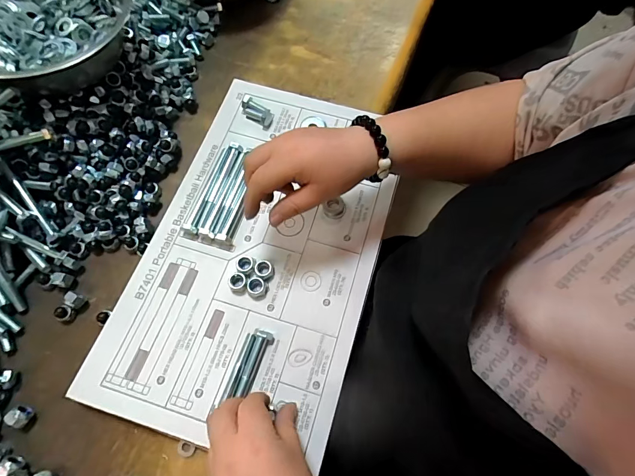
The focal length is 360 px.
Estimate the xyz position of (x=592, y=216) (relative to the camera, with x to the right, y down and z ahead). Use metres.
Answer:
(0.137, -0.011, 0.178)

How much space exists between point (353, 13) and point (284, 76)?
6.13 inches

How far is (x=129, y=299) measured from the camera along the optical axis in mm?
346

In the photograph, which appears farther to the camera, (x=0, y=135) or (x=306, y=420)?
(x=0, y=135)

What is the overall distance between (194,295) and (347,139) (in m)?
0.209

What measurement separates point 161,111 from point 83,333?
0.847 ft

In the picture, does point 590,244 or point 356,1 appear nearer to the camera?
point 590,244

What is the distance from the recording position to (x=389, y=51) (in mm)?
491

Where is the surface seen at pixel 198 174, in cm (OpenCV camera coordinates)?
(-13.3, -7.2, 40.1)

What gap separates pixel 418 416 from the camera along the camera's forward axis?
0.207 metres

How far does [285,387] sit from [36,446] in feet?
0.752

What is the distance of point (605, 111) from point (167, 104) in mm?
430

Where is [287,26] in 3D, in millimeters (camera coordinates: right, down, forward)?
(-42, -299, 506)

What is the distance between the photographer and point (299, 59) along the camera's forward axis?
48.6 centimetres

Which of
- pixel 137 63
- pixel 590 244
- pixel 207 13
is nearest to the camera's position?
pixel 590 244

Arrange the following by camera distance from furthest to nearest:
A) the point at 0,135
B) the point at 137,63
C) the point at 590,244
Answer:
the point at 137,63
the point at 0,135
the point at 590,244

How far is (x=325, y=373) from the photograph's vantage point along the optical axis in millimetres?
322

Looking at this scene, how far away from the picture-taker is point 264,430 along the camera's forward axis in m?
0.250

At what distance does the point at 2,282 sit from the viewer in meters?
0.350

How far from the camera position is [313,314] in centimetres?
34.4

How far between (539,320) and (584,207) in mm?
63

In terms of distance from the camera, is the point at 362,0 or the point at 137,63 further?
the point at 362,0

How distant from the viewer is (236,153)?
15.79 inches
